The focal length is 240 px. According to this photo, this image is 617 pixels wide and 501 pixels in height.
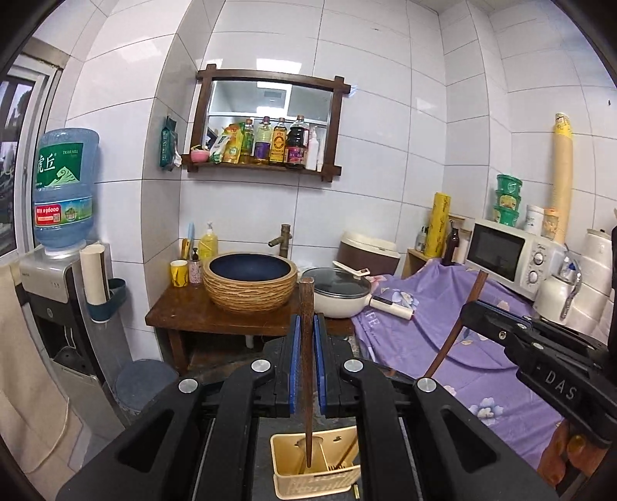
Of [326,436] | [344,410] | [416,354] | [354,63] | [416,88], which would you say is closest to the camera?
[344,410]

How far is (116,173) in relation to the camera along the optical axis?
0.58 meters

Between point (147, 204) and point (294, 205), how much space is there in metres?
0.69

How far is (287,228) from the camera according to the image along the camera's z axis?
42.70 inches

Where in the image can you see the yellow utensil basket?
(316, 482)

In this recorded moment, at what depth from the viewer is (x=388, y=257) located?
1.05m

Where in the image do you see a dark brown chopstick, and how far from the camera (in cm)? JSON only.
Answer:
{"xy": [307, 297], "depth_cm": 11.3}

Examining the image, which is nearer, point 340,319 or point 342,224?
point 340,319

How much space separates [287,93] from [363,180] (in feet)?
2.00

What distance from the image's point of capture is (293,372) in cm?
7.7

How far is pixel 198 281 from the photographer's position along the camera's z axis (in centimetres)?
101.7

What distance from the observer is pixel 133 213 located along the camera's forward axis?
645mm

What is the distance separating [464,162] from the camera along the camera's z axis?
3.456 feet

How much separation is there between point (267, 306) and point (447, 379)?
0.71m

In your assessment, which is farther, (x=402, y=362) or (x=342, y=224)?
(x=342, y=224)

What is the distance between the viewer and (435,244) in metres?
1.15

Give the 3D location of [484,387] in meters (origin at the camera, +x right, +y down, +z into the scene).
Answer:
(0.608, 0.440, 0.553)

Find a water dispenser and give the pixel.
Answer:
[62, 270]

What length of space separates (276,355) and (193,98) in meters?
1.28

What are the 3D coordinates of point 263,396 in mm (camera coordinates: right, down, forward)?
(-14, 45, 67)
